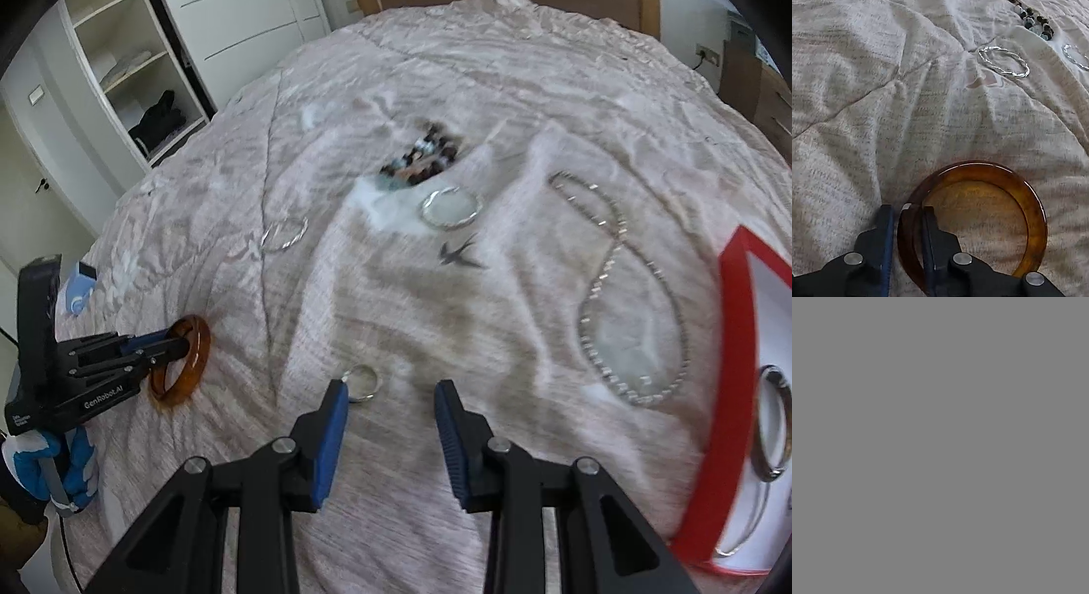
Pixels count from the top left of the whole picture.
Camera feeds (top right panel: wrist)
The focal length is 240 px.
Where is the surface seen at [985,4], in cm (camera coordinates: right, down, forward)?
(5.5, -15.6, 22.4)

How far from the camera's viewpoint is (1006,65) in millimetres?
166

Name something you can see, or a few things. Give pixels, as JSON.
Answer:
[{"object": "amber bangle", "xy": [1034, 214]}]

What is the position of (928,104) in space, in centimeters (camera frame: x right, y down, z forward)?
(-0.6, -2.2, 11.9)

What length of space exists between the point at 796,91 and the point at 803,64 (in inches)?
0.76

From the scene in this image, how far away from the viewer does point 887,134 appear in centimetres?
10.7

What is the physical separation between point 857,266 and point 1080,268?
0.409ft

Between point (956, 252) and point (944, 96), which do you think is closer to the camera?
point (956, 252)

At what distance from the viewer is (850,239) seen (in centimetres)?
8.5

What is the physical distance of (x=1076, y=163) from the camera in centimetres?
13.5

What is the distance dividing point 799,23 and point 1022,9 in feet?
0.81

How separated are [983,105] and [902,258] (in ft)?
0.29

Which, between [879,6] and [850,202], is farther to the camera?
[879,6]

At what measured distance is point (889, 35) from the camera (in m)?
0.14

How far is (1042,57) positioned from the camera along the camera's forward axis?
0.18 m

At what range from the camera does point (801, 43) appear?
0.380 feet

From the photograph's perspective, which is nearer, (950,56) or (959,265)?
(959,265)

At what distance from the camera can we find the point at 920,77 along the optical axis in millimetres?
125
